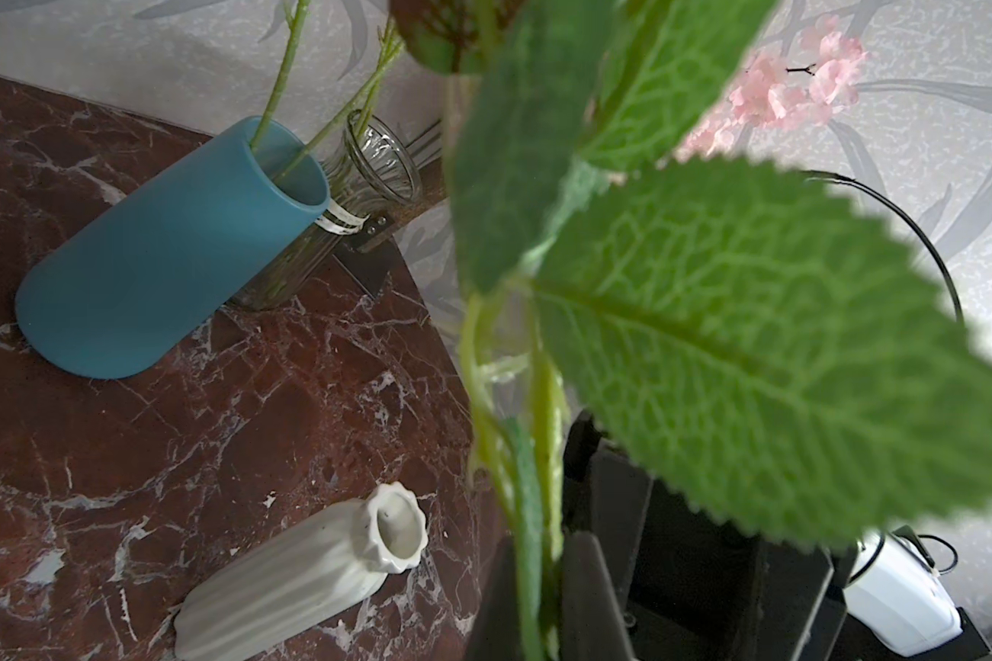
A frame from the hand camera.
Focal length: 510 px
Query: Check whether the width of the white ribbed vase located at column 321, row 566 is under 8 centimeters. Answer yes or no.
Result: Yes.
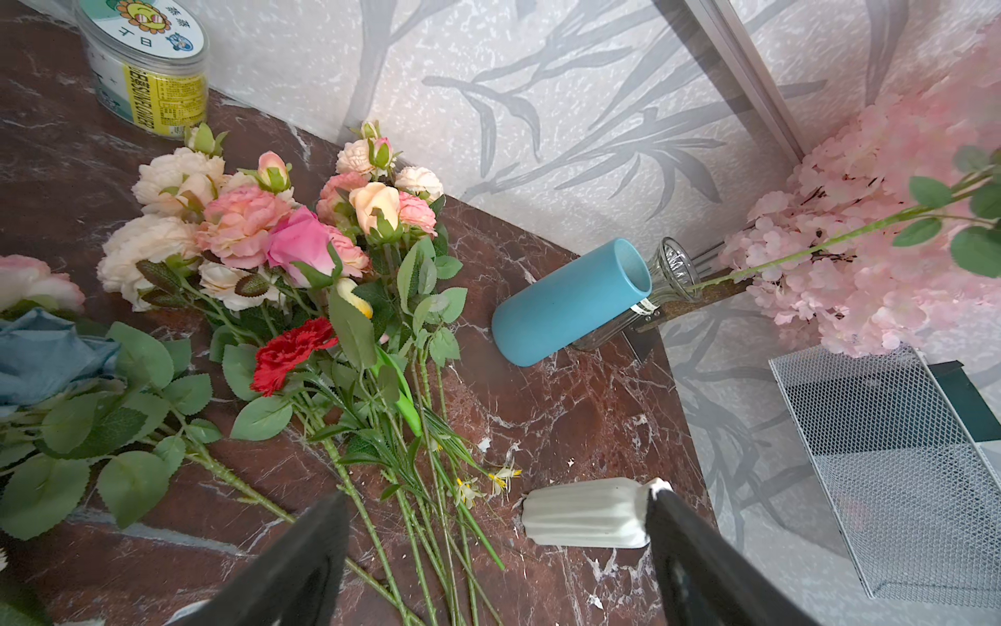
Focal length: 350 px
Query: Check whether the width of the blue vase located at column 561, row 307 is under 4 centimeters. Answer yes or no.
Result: No.
